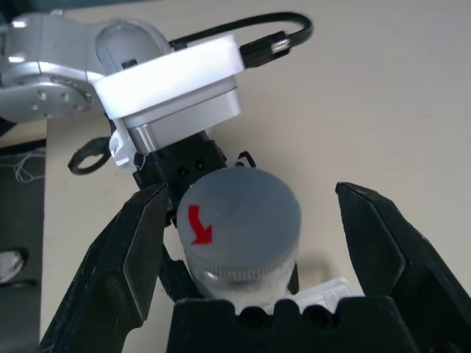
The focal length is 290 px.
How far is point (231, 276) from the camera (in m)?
0.099
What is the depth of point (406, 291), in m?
0.078
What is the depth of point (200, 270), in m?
0.105
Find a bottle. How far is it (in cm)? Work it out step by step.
Location: (239, 225)
Edge pixels: (179, 234), (299, 234)
Span in pixels = 299 − 179 = 120 px
Real span ≈ 4.3 cm
Distance = focal length × real span ÷ span in pixels = 290 × 4.3 ÷ 120 = 10.4 cm
